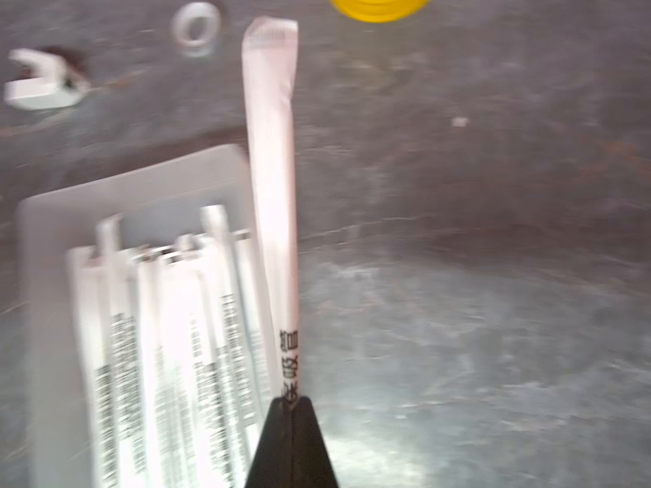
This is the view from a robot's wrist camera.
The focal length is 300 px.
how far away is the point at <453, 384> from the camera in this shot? 0.217 meters
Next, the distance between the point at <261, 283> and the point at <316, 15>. 0.211 meters
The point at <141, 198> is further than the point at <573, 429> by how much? 0.039 meters
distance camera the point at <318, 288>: 0.230 meters
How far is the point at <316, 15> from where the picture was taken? 0.251 meters
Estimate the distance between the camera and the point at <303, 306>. 0.230 meters
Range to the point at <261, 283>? 0.228 meters
